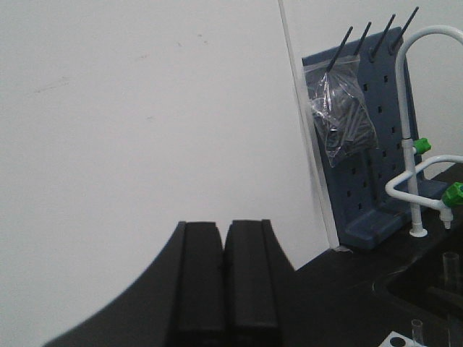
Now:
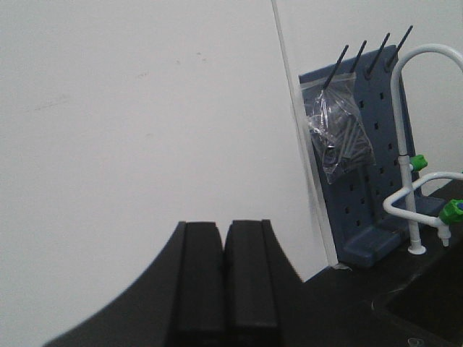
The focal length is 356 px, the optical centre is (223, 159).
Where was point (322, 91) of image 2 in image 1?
[325, 74]
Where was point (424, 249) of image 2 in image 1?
[425, 231]
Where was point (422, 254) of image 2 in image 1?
[424, 237]
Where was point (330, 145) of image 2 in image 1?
[333, 128]
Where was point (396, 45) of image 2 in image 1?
[401, 27]
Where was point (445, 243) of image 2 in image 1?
[447, 226]
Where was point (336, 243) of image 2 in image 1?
[337, 226]
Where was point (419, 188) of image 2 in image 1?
[422, 171]
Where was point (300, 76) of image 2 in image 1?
[303, 59]
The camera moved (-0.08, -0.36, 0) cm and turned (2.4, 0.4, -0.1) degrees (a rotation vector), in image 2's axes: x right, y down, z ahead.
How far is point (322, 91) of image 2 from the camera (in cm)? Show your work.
In image 1: (325, 74)
Lens distortion: small
Corrected for the turn = (325, 74) rotated by (-2.4, -0.4, 0.1) degrees = (322, 90)
Parallax in y = 90 − 91 = -1 px, too small to triangulate
Depth by eye ≈ 95.0 cm
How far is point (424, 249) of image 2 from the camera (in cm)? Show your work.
In image 1: (425, 231)
Lens distortion: small
Corrected for the turn = (425, 231) rotated by (-2.4, -0.4, 0.1) degrees = (423, 247)
Parallax in y = 247 − 249 = -2 px, too small to triangulate
Depth by eye ≈ 100.6 cm
